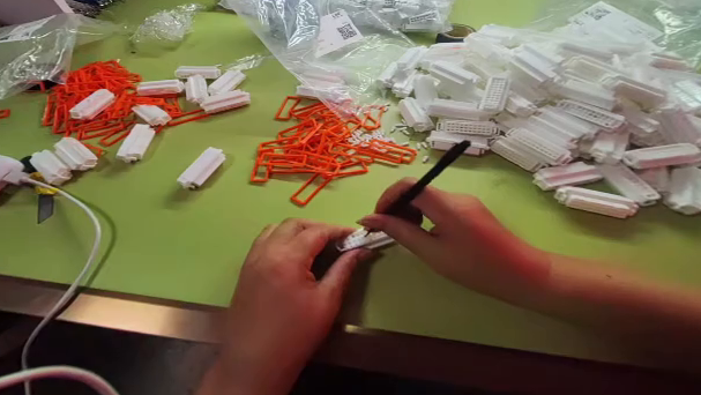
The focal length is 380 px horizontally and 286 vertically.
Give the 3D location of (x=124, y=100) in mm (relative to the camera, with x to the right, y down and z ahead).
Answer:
(-280, -152, 420)

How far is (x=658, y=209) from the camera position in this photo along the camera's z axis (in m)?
0.37

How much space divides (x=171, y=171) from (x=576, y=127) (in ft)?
1.31

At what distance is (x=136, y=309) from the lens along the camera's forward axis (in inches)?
12.91

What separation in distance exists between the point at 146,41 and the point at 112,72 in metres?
0.09

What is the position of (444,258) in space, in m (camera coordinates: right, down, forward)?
(0.062, 0.051, 0.289)

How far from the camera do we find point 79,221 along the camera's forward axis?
1.178 ft

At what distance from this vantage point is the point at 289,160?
0.38 meters

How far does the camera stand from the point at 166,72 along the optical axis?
467 mm

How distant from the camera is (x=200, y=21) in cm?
49.3

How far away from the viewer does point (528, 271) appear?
27.6 cm

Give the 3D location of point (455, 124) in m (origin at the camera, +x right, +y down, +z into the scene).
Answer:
(0.109, -0.099, 0.391)

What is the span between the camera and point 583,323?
11.34 inches

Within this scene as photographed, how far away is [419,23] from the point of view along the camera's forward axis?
468mm

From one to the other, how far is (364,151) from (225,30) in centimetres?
35.6

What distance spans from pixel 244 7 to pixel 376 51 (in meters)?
0.20

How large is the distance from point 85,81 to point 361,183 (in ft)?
1.28
